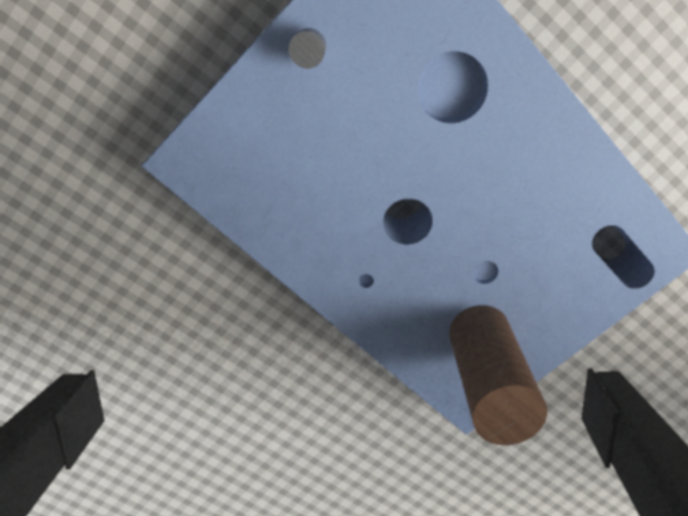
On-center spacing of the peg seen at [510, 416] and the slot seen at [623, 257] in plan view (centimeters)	6.1
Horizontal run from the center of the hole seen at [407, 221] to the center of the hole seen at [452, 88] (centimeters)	4.9
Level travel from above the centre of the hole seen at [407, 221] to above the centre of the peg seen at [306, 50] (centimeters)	6.9
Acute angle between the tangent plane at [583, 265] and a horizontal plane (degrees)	0
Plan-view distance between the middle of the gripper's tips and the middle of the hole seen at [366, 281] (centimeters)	2.3
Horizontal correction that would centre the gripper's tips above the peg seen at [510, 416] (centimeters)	6.9
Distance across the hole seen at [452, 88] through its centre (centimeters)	2.3
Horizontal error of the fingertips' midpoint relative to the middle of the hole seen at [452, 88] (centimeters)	6.1
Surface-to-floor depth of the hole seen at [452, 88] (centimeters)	0.8
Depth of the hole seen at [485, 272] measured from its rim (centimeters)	0.3
